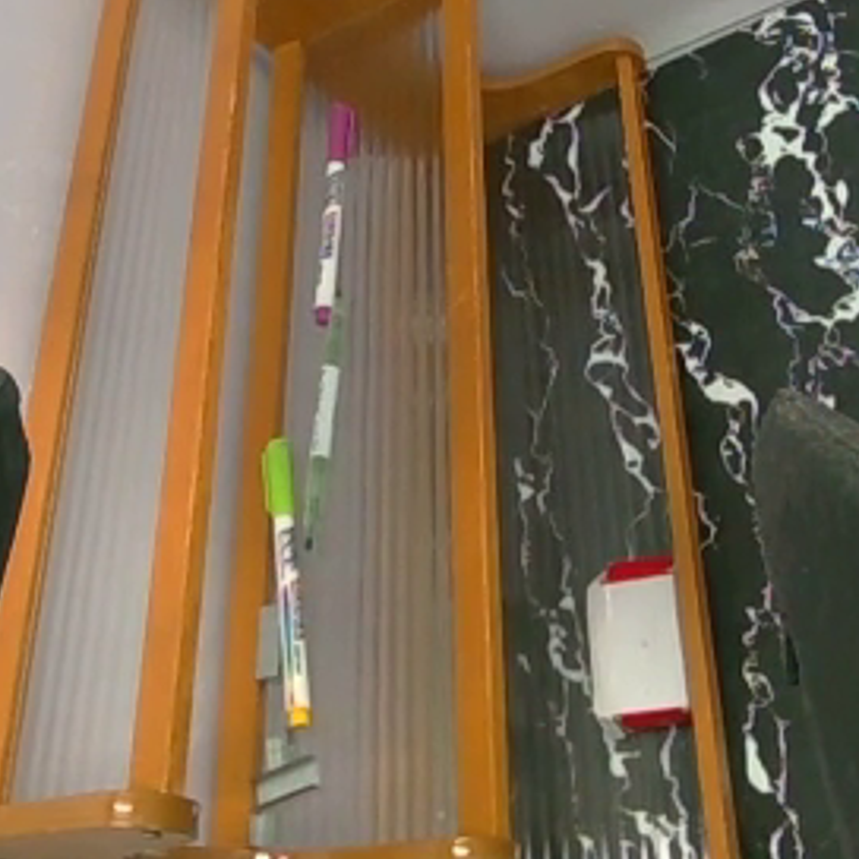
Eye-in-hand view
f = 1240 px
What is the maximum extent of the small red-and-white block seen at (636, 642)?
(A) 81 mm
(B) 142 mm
(A) 81 mm
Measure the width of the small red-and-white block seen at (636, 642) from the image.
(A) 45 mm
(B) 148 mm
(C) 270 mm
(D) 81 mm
(A) 45 mm
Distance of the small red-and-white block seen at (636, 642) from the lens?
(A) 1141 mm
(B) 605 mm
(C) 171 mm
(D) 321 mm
(B) 605 mm
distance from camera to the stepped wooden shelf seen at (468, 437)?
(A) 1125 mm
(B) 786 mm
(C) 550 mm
(C) 550 mm
